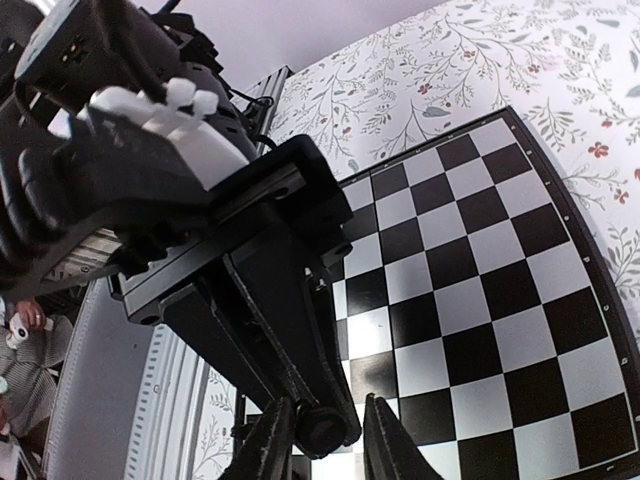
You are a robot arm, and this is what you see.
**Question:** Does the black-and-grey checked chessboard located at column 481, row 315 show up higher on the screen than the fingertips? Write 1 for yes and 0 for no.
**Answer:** 1.

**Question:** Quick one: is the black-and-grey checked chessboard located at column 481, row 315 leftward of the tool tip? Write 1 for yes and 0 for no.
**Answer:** 0

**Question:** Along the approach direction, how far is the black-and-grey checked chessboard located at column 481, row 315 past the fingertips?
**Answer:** Approx. 3.3 in.

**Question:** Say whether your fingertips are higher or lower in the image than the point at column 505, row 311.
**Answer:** Lower.

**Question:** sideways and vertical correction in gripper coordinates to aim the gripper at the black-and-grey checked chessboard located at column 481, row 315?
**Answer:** Right: 3.7 in; down: 1.3 in.

